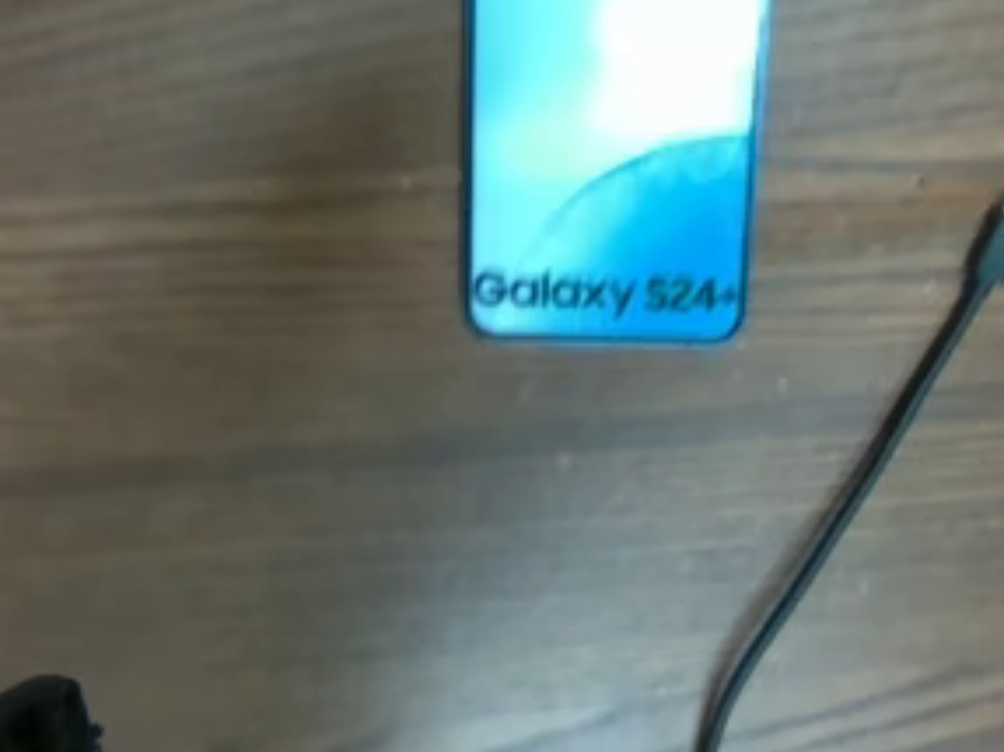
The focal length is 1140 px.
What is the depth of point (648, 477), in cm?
32.6
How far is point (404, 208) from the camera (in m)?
0.30
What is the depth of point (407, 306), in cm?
30.8
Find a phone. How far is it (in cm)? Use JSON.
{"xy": [617, 22], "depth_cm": 28.6}
